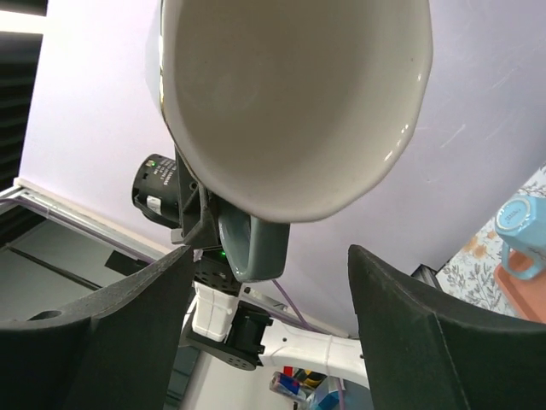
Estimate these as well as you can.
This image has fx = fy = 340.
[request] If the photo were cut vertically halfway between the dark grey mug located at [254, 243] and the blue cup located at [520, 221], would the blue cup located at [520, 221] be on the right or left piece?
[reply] right
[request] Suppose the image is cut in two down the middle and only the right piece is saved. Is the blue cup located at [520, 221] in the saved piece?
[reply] yes
